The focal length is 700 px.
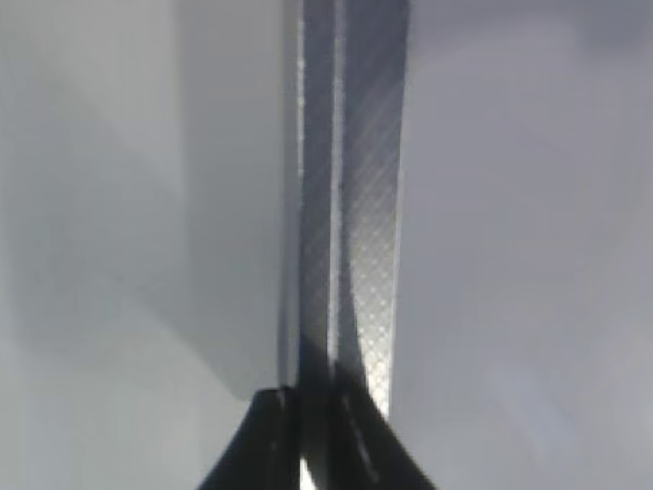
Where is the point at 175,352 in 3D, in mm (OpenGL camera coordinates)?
(-29, -20, -132)

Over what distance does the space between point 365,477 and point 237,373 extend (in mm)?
52

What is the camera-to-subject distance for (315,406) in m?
0.13

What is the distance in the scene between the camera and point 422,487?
0.280 feet

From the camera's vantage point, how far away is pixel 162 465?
0.14 meters

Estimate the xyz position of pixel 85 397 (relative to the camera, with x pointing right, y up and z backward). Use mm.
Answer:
(-47, -30, -135)

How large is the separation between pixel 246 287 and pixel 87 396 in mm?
39

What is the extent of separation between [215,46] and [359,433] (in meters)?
0.06

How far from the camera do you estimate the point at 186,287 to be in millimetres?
127

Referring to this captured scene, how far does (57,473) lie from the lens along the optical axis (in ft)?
0.46

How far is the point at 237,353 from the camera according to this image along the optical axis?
0.13m

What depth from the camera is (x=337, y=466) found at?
0.317ft

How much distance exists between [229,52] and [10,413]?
8.3cm

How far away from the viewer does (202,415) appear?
13.7cm

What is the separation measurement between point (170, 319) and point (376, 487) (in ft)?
0.19

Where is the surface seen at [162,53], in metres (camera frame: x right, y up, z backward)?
(-0.026, 0.031, -0.112)

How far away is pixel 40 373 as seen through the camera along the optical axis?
133 millimetres
